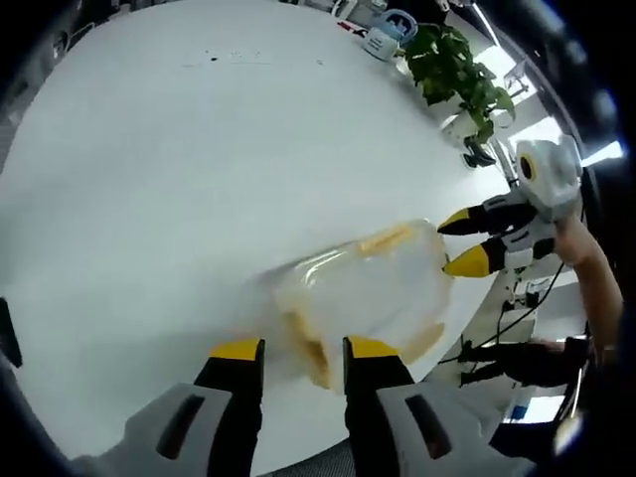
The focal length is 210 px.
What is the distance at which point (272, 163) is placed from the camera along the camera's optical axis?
0.701ft

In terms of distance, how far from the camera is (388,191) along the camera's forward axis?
27.9cm

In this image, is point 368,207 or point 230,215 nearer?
point 230,215

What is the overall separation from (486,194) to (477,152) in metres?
0.144

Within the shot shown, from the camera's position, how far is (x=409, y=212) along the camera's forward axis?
0.290 meters

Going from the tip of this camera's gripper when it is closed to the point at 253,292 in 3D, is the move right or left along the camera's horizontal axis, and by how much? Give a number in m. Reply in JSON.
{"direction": "left", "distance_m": 0.052}

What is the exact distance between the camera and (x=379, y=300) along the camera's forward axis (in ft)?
0.755

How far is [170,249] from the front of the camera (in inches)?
6.14

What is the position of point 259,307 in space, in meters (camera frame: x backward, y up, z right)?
(-0.179, -0.060, -0.049)

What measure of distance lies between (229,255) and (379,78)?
1.695 ft

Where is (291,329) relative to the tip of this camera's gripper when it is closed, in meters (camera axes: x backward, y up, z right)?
(-0.061, -0.033, -0.019)

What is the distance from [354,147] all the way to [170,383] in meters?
0.353

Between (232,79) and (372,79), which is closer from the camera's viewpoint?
(232,79)

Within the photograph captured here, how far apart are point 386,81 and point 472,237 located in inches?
17.05

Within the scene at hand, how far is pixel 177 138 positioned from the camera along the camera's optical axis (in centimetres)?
17.4

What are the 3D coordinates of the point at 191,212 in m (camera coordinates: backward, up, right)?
(-0.170, 0.027, -0.114)

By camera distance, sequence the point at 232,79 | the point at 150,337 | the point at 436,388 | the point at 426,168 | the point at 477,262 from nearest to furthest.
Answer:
the point at 436,388 → the point at 150,337 → the point at 477,262 → the point at 232,79 → the point at 426,168

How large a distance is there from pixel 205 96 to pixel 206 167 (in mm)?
115

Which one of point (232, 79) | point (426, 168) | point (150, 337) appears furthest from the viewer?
point (426, 168)

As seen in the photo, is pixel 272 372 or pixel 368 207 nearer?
pixel 272 372

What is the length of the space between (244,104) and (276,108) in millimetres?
42

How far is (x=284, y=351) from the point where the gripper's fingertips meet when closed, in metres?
0.081

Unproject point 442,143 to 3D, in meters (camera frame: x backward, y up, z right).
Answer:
(-0.432, 0.255, 0.336)

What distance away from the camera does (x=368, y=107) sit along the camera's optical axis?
12.42 inches

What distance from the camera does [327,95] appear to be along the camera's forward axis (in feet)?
0.913

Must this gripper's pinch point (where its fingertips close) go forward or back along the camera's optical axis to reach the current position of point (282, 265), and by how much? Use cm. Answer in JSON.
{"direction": "forward", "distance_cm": 7.2}

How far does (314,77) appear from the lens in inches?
11.06
